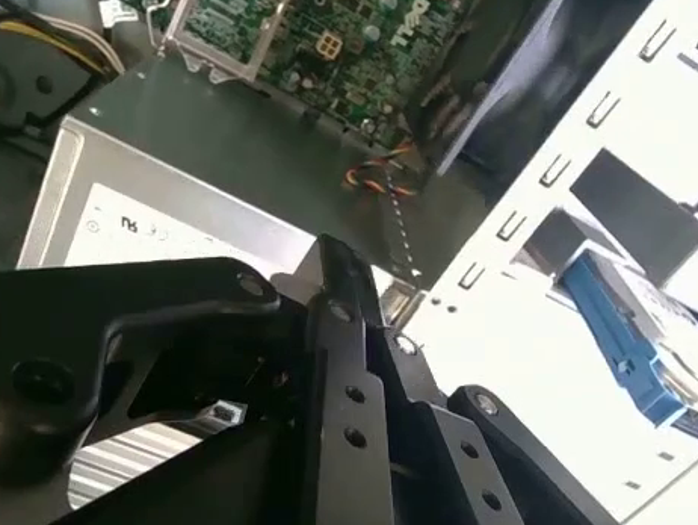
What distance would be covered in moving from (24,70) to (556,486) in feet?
1.157

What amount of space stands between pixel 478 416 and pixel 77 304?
71mm

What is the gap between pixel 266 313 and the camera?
106 mm

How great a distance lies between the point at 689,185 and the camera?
14.87 inches

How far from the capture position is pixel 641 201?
0.296 metres

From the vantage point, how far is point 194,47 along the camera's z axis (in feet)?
0.980

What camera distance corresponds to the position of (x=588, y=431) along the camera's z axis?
1.601ft

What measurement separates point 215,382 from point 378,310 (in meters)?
0.042

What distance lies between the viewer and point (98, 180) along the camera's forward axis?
0.206 meters

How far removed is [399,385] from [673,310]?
32.1 centimetres

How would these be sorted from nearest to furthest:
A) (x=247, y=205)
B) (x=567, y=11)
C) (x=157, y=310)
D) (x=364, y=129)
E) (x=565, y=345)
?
(x=157, y=310) < (x=567, y=11) < (x=247, y=205) < (x=364, y=129) < (x=565, y=345)

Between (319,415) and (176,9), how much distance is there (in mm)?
266

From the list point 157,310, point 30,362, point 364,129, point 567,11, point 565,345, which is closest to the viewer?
point 30,362

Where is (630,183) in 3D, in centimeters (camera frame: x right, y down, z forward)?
(14.3, -4.0, 31.3)

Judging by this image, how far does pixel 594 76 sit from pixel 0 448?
179 mm

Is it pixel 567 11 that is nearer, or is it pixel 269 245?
pixel 567 11

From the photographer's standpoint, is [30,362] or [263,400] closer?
[30,362]

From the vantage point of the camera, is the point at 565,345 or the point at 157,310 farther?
the point at 565,345

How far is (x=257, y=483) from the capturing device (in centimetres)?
7.6

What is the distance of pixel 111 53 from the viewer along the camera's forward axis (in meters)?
0.315

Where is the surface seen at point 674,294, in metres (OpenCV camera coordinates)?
(0.134, 0.013, 0.253)

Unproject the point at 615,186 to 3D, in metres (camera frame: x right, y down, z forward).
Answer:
(0.140, -0.040, 0.323)

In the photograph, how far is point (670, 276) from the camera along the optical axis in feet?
0.823
